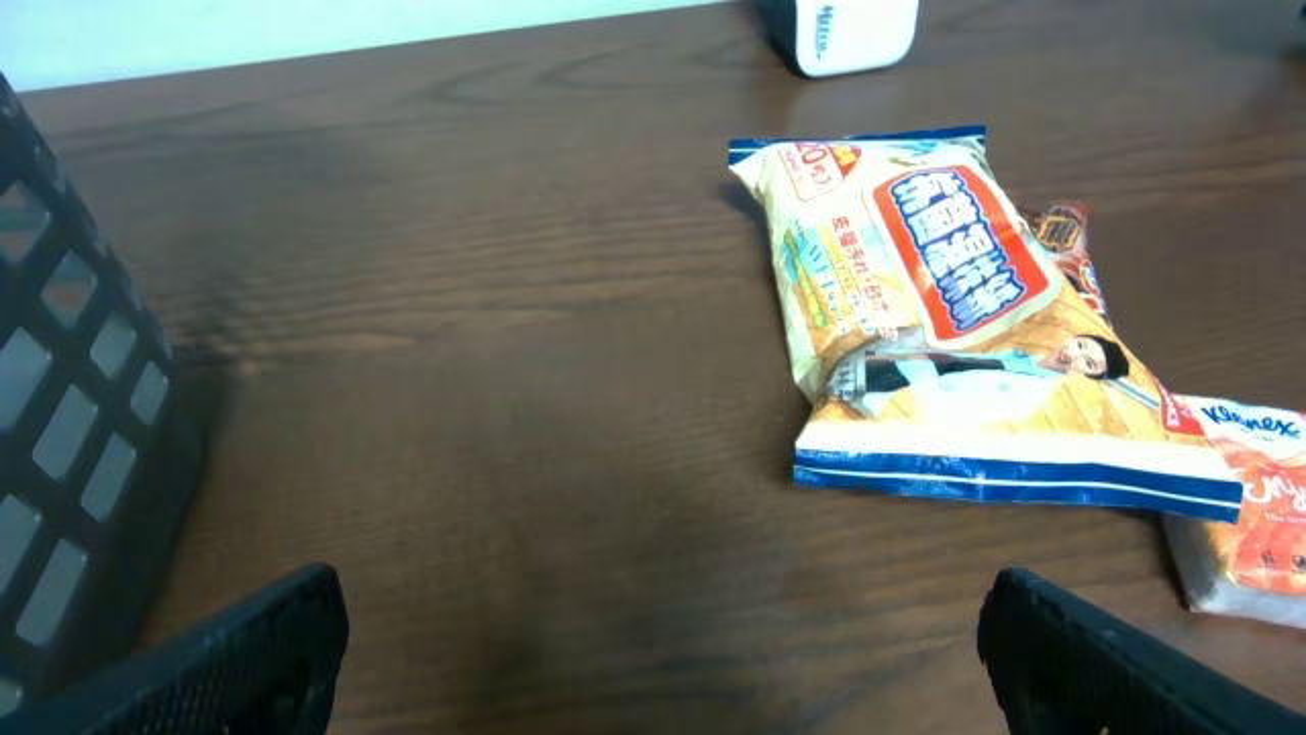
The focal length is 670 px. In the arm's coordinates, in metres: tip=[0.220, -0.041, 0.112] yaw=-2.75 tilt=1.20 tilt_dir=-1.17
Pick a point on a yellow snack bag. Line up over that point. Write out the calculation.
Yellow snack bag: at (982, 390)
Going straight down, the gripper lands: below the image
Gap right in the image ≈ 0.101 m
Gap up in the image ≈ 0.097 m
Image right, in the arm's axes = (cos(yaw), sin(yaw)) = (cos(-2.75), sin(-2.75)) = (-0.924, -0.382)
Image up, in the arm's axes = (-sin(yaw), cos(yaw)) = (0.382, -0.924)
Move = gap right × image right + gap up × image up = 0.101 × (-0.924, -0.382) + 0.097 × (0.382, -0.924) = (-0.056, -0.128) m
New position = tip + move = (0.220, -0.041) + (-0.056, -0.128) = (0.164, -0.169) m
Distance to move = √((-0.056)² + (-0.128)²) = 0.140 m
Already lined up (within 0.02 m)? 0.140 ≥ 0.02, so no
